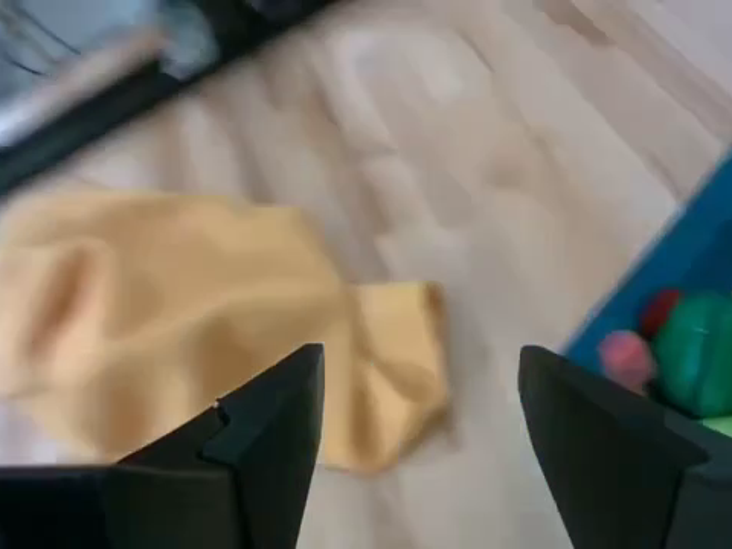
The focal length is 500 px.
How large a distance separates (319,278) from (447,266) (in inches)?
3.63

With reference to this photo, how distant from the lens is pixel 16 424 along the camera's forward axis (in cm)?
42.7

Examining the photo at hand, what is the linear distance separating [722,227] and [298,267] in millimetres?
269

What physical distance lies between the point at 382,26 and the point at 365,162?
17.5 cm

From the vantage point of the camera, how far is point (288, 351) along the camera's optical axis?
341 mm

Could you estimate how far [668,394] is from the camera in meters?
0.233

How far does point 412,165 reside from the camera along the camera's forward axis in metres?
0.408

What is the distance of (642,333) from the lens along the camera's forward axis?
0.847 ft

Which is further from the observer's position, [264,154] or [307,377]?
[264,154]

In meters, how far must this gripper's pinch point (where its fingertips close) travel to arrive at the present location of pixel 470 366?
0.218

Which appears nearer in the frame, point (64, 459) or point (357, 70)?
point (64, 459)

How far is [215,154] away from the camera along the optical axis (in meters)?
0.506

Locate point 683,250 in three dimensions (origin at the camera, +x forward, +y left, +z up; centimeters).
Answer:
(27.7, -18.2, 1.4)

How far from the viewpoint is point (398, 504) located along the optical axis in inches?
11.64

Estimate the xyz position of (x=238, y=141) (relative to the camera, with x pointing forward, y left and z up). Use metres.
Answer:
(0.503, 0.128, 0.135)

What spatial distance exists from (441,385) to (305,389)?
0.210 metres

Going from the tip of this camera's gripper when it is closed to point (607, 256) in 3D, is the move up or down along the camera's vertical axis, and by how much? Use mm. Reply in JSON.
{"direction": "up", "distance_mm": 31}

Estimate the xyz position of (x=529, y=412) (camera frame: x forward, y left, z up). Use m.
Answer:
(0.098, -0.033, -0.028)

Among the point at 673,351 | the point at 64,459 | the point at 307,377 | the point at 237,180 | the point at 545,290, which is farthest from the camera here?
the point at 237,180

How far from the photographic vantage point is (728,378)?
0.695 ft

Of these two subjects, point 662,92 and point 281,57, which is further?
point 281,57

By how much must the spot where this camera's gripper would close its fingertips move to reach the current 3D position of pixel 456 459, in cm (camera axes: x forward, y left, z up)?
(18.6, -4.2, -9.2)

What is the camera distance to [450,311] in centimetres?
33.8

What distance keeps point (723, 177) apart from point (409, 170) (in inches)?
8.50

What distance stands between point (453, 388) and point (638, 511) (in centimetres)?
25.3

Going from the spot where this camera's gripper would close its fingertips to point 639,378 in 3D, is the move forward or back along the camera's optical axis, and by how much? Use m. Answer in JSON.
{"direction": "forward", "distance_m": 0.133}

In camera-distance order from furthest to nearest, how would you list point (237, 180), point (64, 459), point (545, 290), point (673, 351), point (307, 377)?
point (237, 180)
point (64, 459)
point (545, 290)
point (673, 351)
point (307, 377)
